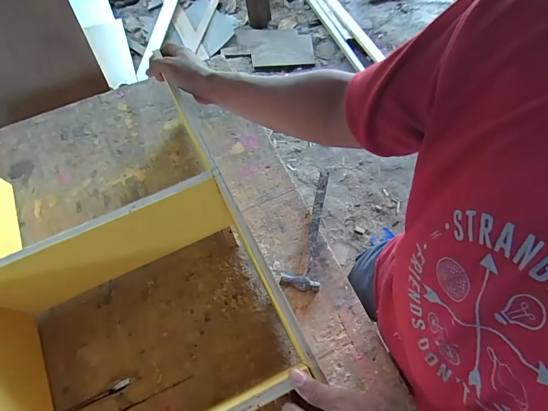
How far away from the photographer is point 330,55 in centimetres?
208.2

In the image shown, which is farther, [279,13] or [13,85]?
[279,13]

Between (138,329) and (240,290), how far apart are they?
0.652ft

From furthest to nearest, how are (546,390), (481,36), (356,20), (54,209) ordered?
(356,20), (54,209), (481,36), (546,390)

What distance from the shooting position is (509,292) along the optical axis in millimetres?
254

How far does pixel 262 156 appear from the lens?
76.1cm

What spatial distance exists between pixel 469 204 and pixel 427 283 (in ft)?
0.369

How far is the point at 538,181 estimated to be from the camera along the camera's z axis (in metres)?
0.218

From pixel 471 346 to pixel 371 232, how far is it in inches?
53.07

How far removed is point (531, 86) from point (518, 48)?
0.030 metres

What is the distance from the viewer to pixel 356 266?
2.840 feet

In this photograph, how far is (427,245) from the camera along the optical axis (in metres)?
0.347

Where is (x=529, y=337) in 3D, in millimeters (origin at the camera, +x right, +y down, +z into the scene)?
(186, 96, 242)

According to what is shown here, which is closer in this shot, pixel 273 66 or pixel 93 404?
pixel 93 404

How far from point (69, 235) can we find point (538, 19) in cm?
55.5

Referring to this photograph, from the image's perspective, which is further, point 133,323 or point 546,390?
point 133,323

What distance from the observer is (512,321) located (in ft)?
0.846

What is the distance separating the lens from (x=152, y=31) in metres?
2.201

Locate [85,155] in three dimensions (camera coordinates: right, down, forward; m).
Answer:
(-0.439, -0.117, 0.775)

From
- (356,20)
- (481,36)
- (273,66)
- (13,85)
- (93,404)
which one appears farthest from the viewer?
(356,20)

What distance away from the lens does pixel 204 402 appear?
1.835 feet

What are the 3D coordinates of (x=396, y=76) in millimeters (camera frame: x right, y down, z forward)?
(125, -131, 338)

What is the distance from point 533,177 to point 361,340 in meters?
0.464
